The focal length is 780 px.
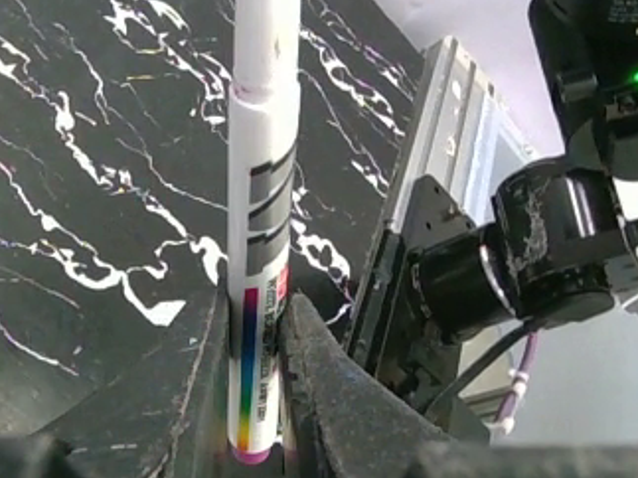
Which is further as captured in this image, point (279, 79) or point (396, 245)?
point (396, 245)

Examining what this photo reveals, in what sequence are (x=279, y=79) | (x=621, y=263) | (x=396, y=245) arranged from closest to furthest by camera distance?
(x=279, y=79) < (x=621, y=263) < (x=396, y=245)

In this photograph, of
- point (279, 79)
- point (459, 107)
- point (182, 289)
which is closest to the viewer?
point (279, 79)

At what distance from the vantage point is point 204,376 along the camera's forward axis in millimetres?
108

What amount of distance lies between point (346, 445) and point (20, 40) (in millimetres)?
333

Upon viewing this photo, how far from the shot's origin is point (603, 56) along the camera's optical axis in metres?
0.269

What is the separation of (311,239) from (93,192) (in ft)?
0.488

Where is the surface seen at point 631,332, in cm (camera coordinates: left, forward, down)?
(-30.7, 79.0, 9.2)

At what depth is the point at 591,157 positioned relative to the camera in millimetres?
297

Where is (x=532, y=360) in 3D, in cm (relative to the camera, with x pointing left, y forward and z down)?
(-16.3, 61.1, 9.3)

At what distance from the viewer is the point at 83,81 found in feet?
1.232

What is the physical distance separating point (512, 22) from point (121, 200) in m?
0.451

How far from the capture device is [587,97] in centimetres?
28.1

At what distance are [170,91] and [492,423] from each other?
12.12 inches

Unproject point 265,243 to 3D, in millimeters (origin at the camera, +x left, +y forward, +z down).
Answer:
(9, 123, 1)

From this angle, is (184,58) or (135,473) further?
(184,58)

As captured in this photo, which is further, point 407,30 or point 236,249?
point 407,30

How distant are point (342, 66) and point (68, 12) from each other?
0.234 m

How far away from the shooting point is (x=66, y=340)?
12.50 inches

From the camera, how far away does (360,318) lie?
468mm

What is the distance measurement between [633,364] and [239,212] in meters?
0.724

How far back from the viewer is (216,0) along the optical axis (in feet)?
1.584

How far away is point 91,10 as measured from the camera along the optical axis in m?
0.397
